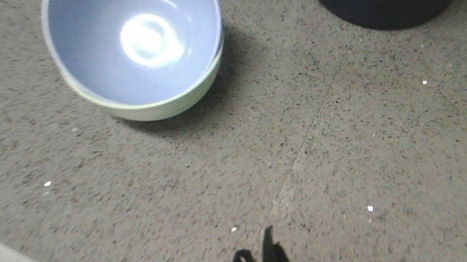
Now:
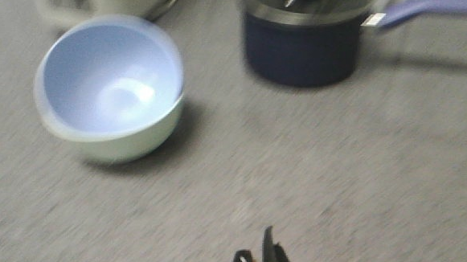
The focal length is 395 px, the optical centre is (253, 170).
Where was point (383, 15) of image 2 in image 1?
out of view
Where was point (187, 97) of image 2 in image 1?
[234, 21]
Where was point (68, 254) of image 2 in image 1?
[98, 228]
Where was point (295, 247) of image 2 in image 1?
[336, 258]
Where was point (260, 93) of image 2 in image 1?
[324, 26]
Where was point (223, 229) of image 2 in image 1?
[260, 222]
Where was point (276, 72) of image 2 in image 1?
[350, 2]
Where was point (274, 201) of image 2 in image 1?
[321, 192]
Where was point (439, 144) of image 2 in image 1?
out of view
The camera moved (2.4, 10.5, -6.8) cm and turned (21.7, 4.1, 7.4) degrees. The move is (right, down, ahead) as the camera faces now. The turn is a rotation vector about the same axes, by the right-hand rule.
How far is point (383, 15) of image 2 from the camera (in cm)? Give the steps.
In image 1: out of view, so can't triangulate
Depth by eye ~ 48.1 cm
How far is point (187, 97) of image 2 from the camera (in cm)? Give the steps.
In image 1: (234, 21)
Lens distortion: small
Corrected for the turn = (234, 21) rotated by (-21.7, -4.1, -7.4) degrees = (199, 182)
Disparity in y = 182 - 97 = 85 px
Pixels from centre = 182 - 170 = 12 px
Depth = (focal length * move down - pixels from centre * move ahead) / disparity = (395 * 10.5 - 12 * (-6.8)) / 85 = (4147.5 - (-81.6)) / 85 = 4229.1 / 85 = 49.8 cm
